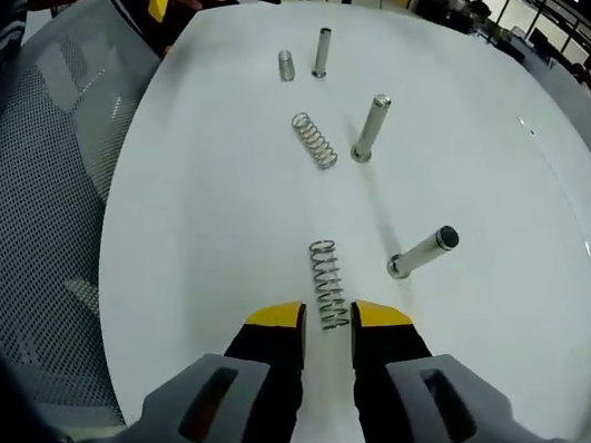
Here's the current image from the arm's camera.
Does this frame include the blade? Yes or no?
no

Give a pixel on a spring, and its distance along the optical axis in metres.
330,284, 0.134 m

